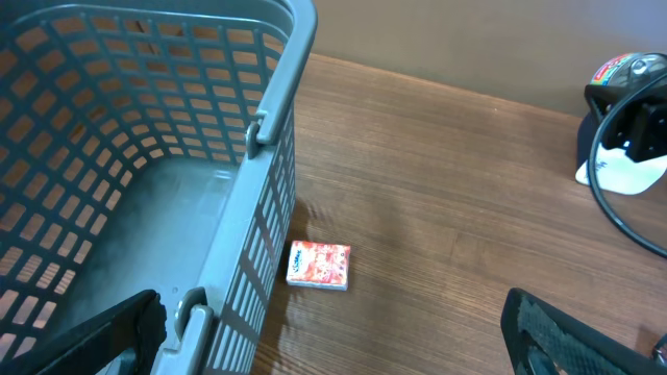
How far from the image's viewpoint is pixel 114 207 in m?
0.434

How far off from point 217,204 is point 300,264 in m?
0.145

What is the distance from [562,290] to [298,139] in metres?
0.421

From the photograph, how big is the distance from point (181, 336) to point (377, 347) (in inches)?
11.79

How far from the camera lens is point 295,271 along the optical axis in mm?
407

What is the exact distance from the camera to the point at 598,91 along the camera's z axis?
359 millimetres

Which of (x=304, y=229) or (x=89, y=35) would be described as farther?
(x=304, y=229)

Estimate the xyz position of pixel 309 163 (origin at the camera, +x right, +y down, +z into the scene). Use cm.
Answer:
(-3.9, -4.0, 52.6)

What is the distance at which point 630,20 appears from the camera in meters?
0.450

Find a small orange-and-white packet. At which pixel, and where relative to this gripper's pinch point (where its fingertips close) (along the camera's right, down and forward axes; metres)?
(319, 265), offset (-0.017, 0.059, 0.313)

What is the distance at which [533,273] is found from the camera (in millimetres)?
426

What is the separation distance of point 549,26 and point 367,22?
28.0 cm

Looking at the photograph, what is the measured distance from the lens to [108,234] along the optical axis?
0.425 meters

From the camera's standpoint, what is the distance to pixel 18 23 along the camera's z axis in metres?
0.304

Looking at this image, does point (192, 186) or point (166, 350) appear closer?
point (166, 350)

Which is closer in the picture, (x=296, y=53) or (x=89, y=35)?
(x=296, y=53)

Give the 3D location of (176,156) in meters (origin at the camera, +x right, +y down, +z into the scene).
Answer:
(-0.224, -0.045, 0.479)

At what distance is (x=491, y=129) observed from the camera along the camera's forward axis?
0.554m
